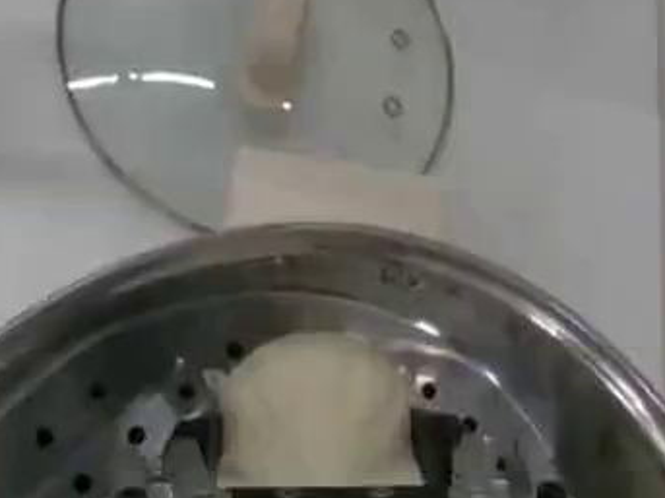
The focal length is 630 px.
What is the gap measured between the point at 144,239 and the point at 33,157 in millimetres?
87

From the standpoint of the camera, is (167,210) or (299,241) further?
(167,210)

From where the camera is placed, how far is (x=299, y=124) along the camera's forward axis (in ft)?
1.483

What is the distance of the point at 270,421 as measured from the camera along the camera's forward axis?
0.186 metres

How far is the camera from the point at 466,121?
49.4 cm

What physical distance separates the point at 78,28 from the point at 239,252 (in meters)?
0.317

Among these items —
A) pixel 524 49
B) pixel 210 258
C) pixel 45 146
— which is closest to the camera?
pixel 210 258

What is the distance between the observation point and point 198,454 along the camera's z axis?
15.5cm

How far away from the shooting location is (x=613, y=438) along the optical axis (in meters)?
0.228

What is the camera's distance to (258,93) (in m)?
0.436

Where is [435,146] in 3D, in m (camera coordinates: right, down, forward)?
(0.075, -0.075, 0.478)

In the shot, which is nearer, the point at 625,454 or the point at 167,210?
the point at 625,454

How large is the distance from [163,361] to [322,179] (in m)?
0.092

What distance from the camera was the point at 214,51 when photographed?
450 millimetres

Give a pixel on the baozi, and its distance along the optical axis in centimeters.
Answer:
(315, 415), 18.6 centimeters

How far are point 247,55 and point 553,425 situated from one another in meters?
0.293

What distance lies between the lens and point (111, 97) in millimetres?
418

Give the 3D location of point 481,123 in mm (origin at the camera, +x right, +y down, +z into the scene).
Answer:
(113, -96, 499)
